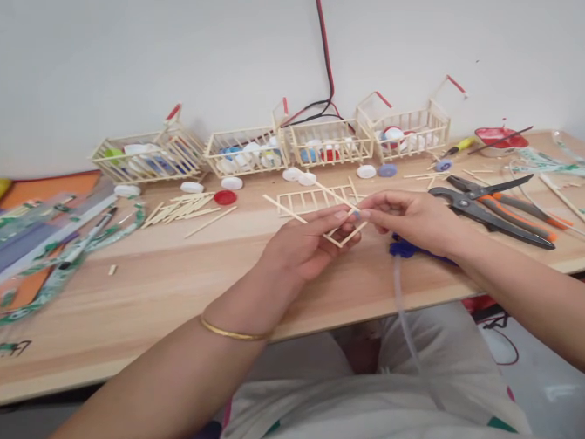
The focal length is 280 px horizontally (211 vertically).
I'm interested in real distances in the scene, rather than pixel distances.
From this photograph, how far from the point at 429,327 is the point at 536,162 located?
45.3 cm

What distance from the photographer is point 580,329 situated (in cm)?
21.0

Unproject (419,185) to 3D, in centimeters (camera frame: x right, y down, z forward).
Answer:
(21.8, -7.6, 43.9)

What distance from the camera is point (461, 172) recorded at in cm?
44.9

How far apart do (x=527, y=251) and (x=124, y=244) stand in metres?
0.553

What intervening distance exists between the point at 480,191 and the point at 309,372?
0.464 metres

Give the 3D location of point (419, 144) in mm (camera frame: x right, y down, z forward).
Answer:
(211, -167, 418)

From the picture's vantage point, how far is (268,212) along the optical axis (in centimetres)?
44.0

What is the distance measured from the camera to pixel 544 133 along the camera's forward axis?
484 millimetres

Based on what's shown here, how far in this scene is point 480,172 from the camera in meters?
0.442

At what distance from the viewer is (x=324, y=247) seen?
1.089 ft

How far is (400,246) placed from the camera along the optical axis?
13.39 inches

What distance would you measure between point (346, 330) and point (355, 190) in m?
0.790

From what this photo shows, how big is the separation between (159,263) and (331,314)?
235 millimetres

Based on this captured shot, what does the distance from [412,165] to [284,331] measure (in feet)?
1.335

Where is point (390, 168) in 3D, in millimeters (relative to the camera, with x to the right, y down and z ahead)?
(170, -118, 449)

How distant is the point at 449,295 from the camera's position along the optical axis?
0.307 metres

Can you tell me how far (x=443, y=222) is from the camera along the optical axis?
0.832 ft
